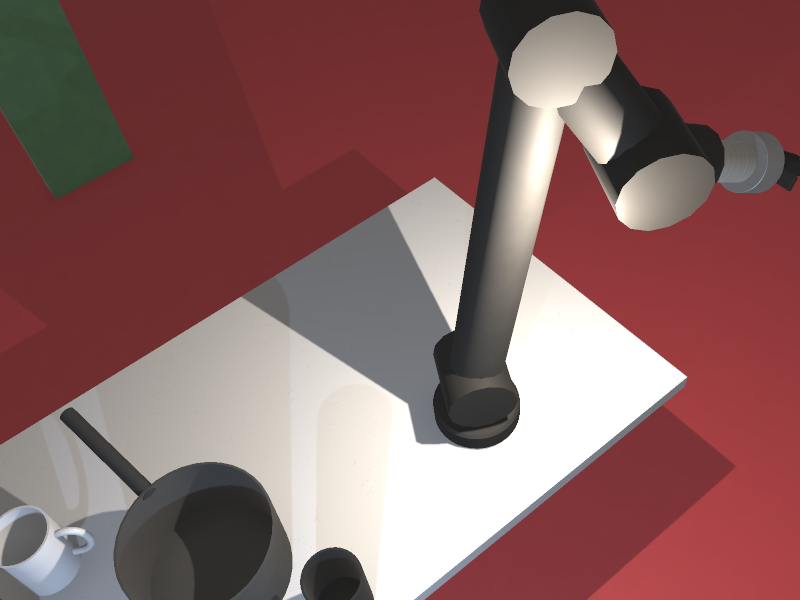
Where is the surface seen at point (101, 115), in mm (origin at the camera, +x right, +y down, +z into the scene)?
(-981, -606, 2683)

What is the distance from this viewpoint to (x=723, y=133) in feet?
8.531

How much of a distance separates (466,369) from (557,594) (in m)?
0.923

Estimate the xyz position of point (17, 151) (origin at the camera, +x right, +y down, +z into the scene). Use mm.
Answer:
(-1386, -538, 2959)

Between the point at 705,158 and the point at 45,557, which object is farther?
the point at 45,557

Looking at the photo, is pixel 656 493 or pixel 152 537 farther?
pixel 656 493

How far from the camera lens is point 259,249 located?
2.510 metres

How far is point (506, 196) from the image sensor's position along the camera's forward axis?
825 millimetres

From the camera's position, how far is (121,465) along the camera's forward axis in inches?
41.77

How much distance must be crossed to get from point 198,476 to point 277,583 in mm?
176

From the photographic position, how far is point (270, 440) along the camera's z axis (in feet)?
3.946

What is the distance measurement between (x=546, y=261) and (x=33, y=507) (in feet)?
5.295

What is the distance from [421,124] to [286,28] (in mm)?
857

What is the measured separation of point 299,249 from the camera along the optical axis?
2491mm

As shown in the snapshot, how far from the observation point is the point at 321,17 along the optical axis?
3.288 metres

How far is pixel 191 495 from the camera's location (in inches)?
43.54

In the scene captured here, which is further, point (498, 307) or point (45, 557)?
point (45, 557)

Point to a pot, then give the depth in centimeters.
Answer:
(194,531), 112.1 centimeters
